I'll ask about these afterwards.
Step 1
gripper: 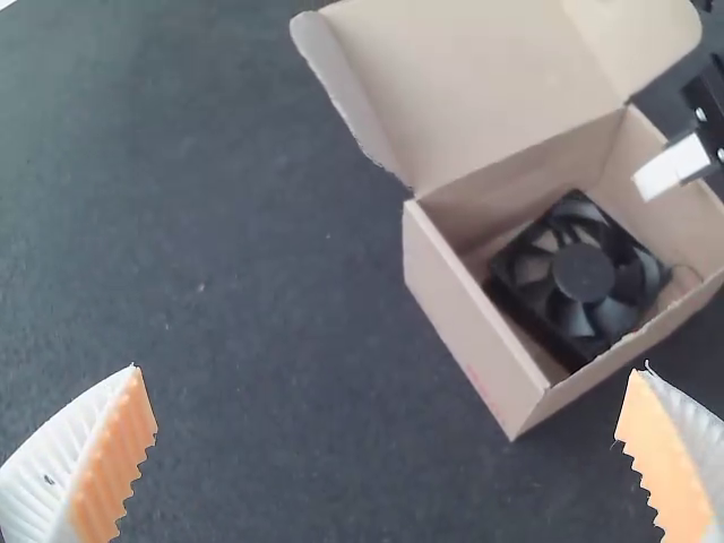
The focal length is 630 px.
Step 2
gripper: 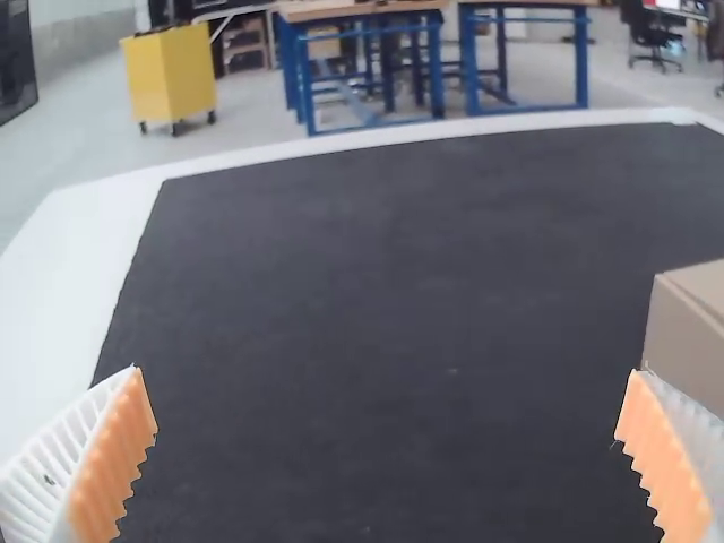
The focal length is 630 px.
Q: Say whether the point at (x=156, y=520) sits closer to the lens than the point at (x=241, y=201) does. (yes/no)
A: Yes.
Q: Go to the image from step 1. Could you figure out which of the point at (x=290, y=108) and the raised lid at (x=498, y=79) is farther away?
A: The point at (x=290, y=108), it's more distant.
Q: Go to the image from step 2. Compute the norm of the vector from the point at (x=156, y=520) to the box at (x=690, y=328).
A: Just about 34.3cm.
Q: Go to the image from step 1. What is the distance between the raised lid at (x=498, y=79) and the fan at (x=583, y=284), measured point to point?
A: Around 13.3cm, point to point.
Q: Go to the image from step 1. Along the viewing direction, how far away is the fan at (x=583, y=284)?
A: That's 36.2cm.
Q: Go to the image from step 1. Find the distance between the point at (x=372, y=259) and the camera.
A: Estimated at 41.9cm.
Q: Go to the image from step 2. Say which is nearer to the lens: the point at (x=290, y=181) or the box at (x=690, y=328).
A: The closer one is the box at (x=690, y=328).
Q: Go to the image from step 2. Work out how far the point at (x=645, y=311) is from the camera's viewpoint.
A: It's about 49.6cm away.
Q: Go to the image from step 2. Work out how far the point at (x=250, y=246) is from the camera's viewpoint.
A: About 67.0cm.
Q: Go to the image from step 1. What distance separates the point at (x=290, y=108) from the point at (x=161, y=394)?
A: Approximately 25.4cm.
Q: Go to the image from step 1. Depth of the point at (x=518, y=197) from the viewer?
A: Estimated at 39.0cm.
